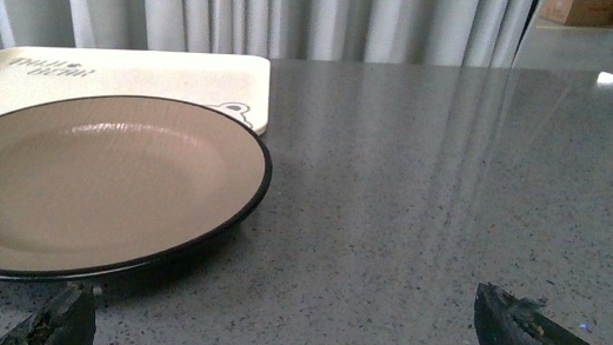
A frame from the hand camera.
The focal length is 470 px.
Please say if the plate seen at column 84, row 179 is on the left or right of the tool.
left
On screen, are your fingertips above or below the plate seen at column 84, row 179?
below
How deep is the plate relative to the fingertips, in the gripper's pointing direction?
21.7 centimeters
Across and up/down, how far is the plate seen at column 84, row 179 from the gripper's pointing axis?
left: 11.8 centimeters and down: 9.0 centimeters
